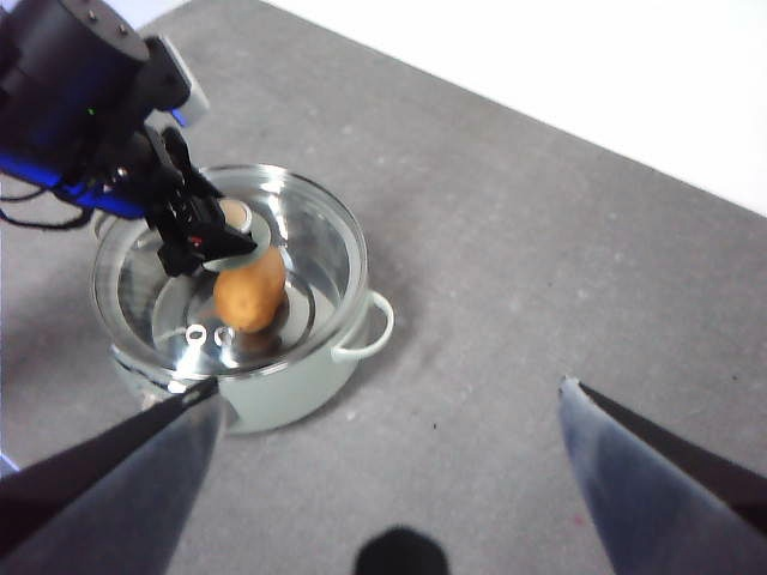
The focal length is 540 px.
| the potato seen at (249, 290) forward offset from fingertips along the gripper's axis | 360 millimeters |
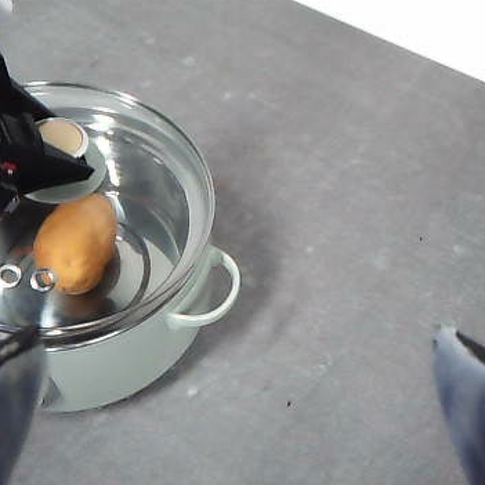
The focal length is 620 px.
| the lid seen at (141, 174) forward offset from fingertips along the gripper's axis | 415 millimeters |
